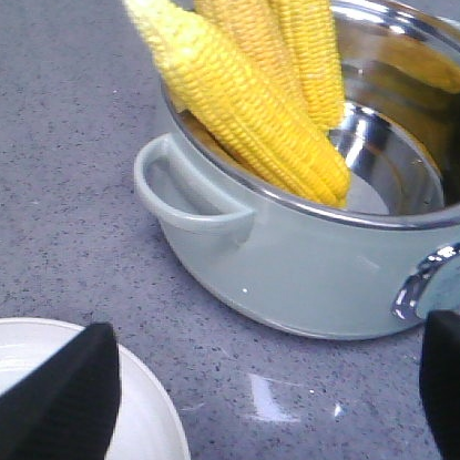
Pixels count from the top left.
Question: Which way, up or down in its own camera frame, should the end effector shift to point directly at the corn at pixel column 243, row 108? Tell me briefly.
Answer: Shift up.

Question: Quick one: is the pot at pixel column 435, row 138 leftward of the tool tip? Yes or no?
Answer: no

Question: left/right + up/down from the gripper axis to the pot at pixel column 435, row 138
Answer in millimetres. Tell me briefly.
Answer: Go 136 mm right and 29 mm down.

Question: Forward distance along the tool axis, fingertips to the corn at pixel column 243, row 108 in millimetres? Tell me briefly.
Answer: I'd say 197 mm.

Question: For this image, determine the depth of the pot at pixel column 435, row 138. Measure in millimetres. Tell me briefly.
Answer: Its depth is about 427 mm.

